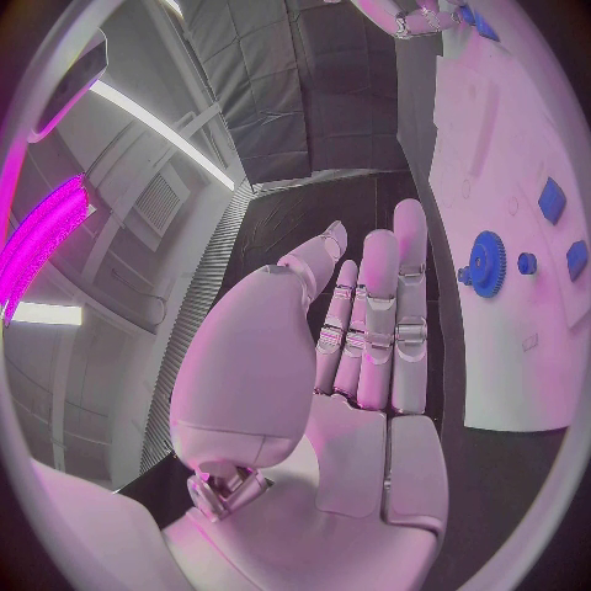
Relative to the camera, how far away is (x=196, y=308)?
111.1 centimetres

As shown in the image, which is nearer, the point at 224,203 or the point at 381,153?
the point at 381,153

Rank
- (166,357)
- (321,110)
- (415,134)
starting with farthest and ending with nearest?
1. (166,357)
2. (321,110)
3. (415,134)

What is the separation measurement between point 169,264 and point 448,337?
1918 millimetres

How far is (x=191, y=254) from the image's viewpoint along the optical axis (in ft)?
4.485

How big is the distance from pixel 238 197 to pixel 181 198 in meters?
0.671

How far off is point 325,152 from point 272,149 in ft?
1.218

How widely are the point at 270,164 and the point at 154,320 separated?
1440mm

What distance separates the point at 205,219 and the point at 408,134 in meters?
1.784

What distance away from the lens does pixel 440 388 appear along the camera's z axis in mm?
491

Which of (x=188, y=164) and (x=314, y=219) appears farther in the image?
(x=188, y=164)

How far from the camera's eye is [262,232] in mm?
1132

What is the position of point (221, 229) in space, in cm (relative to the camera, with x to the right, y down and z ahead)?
(-70.9, -49.2, 139.3)

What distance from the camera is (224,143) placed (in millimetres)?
2119

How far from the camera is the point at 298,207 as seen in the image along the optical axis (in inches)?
42.95

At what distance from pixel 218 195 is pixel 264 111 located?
1148 millimetres

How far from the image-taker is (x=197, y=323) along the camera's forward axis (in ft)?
3.452

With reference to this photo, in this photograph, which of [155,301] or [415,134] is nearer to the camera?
[415,134]

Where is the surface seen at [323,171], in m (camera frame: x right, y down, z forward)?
(0.188, -0.769, 1.149)

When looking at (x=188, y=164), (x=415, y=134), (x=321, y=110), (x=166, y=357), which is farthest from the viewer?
(x=188, y=164)

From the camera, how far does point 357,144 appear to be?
2.804 feet

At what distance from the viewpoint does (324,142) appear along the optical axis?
902 millimetres

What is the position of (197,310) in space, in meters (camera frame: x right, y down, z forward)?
(-0.737, 0.082, 1.096)
